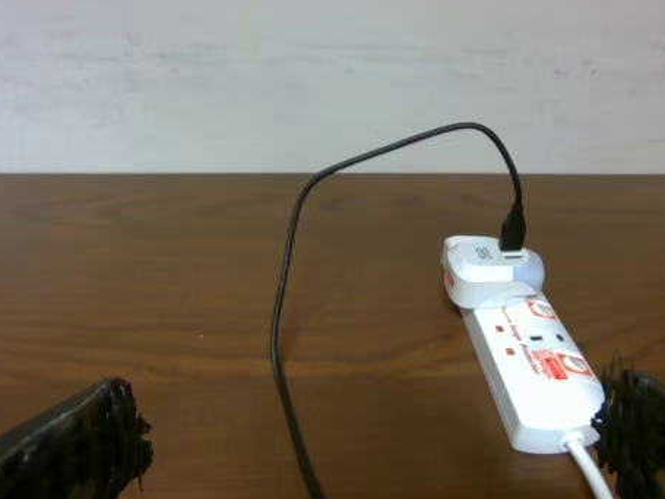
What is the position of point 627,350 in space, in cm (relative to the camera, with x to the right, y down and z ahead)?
(22.1, 7.5, 33.9)

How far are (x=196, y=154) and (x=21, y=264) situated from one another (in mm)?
237

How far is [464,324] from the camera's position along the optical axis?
36.3cm

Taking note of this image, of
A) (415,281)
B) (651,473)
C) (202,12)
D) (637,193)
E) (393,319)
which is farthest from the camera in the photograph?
(637,193)

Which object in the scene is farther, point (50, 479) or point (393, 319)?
point (393, 319)

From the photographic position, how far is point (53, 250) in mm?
465

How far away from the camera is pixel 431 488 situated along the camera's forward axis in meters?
0.252

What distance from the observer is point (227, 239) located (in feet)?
1.564

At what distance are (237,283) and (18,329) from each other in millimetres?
164

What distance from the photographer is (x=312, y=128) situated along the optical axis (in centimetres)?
58.8

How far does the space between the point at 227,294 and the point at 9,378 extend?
0.507 ft

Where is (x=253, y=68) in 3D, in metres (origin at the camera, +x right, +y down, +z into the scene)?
(-0.090, -0.209, 0.552)

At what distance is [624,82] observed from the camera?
1.802 ft

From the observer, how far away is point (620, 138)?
23.06 inches

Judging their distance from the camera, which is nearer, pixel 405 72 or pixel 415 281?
pixel 415 281

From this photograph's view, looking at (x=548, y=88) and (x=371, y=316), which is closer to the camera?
(x=371, y=316)

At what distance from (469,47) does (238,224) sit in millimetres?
330

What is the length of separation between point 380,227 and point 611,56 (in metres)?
0.349

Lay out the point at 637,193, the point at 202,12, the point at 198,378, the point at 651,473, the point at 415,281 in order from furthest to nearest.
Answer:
the point at 637,193
the point at 202,12
the point at 415,281
the point at 198,378
the point at 651,473

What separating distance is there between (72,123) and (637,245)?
0.656m

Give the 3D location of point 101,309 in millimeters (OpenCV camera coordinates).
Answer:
(-182, 48, 387)

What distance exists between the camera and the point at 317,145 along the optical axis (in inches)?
23.58

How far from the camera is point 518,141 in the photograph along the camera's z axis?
0.590 metres
